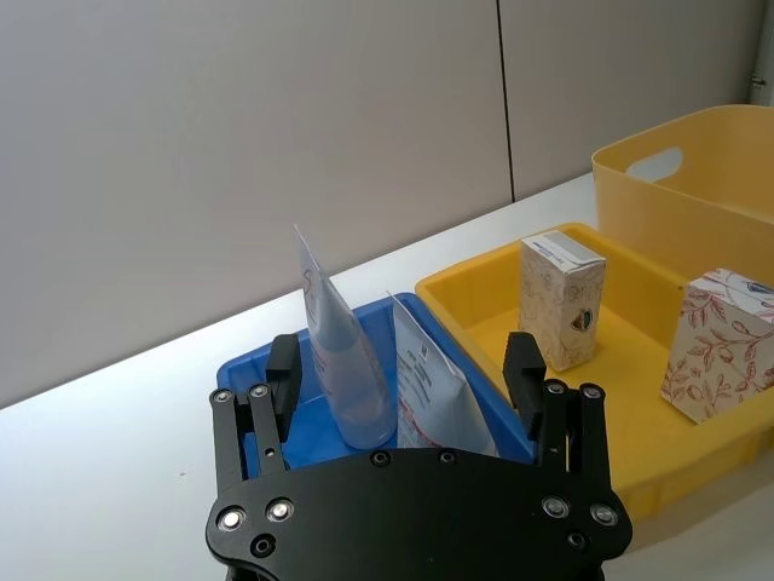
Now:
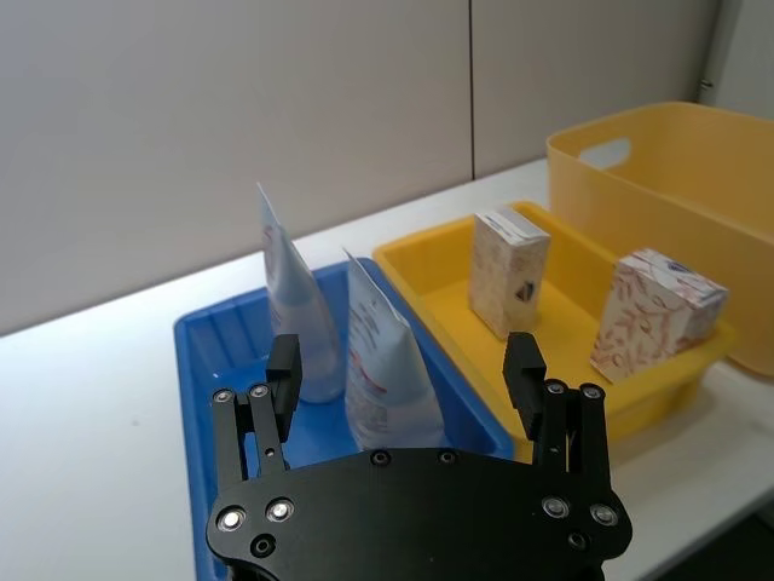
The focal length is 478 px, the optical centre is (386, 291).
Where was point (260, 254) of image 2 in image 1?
[300, 294]
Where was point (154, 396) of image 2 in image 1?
[199, 445]
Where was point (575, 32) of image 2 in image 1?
[611, 43]
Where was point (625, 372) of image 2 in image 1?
[705, 406]
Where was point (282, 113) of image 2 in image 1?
[316, 150]
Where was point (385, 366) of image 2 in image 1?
[438, 419]
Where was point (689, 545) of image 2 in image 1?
out of view
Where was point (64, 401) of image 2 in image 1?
[113, 452]
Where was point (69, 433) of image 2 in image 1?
[118, 487]
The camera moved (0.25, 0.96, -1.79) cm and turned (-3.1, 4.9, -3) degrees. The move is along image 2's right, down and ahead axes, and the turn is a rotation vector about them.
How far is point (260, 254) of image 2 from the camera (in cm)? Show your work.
Same point in image 1: (300, 294)
Lens distortion: small
With the camera's turn undone = (300, 294) rotated by (3.1, -4.9, 3) degrees = (258, 262)
Disparity in y = 262 − 254 = 8 px, too small to triangulate
Depth by eye ≈ 60.4 cm
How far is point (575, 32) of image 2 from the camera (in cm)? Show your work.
Same point in image 1: (611, 43)
Lens distortion: small
With the camera's turn undone = (611, 43) rotated by (3.1, -4.9, 3) degrees = (582, 30)
Disparity in x = 582 − 575 = 7 px, too small to triangulate
Depth by eye ≈ 64.7 cm
